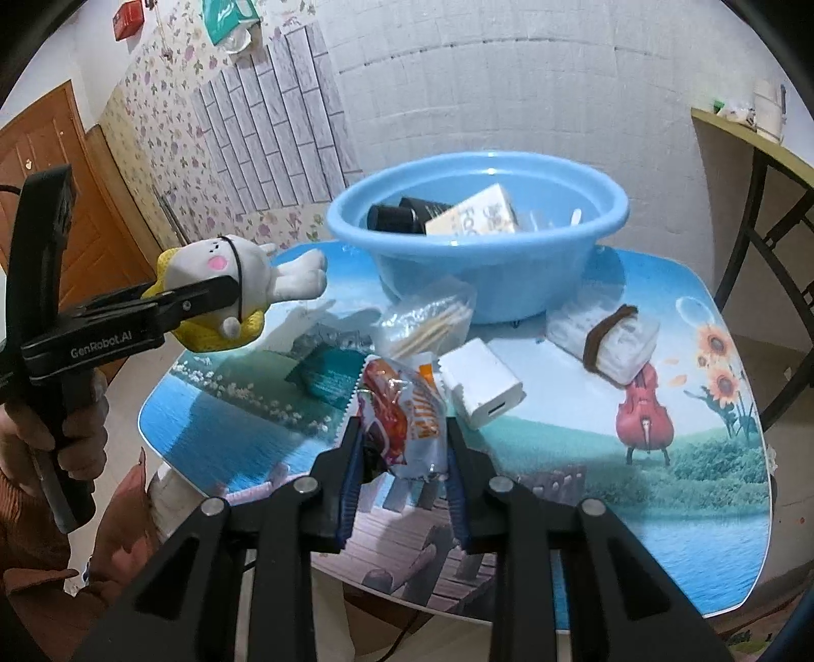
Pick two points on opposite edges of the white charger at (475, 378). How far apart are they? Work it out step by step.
Physical size ≈ 5.0 cm
Edges: (455, 349), (501, 415)
Size in the image = √((501 - 455)² + (415 - 349)²) = 80 px
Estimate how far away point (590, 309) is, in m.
0.20
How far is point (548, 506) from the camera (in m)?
0.07
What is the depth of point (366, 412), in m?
0.11
